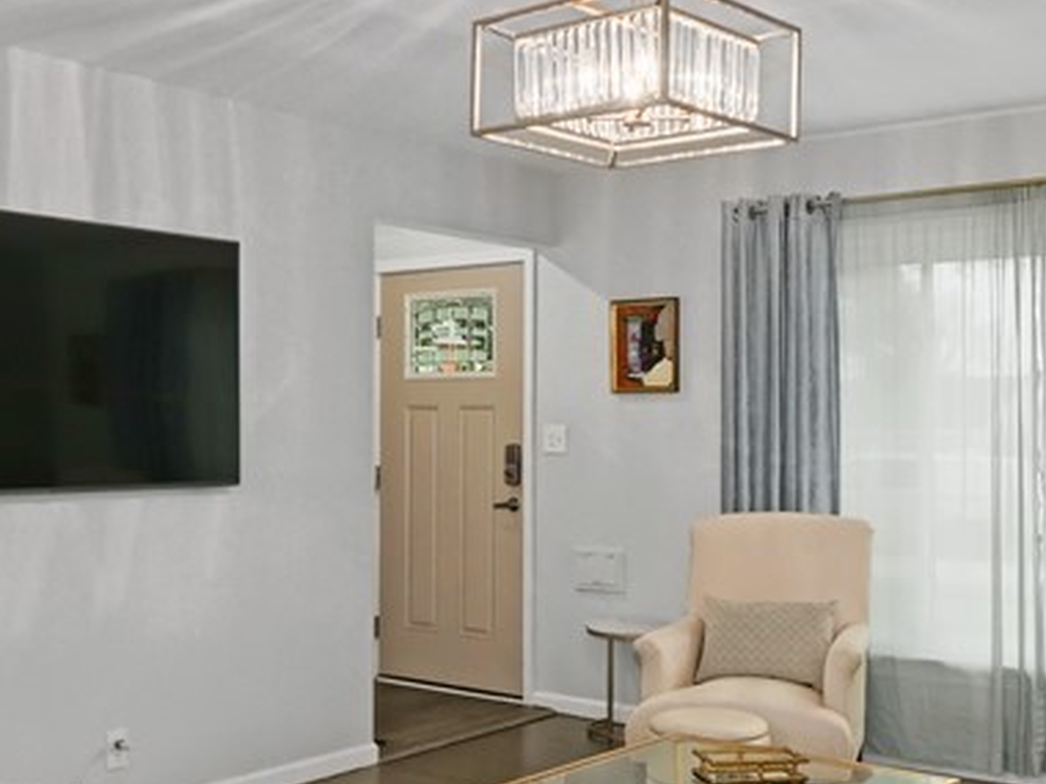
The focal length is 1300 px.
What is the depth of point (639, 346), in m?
5.586
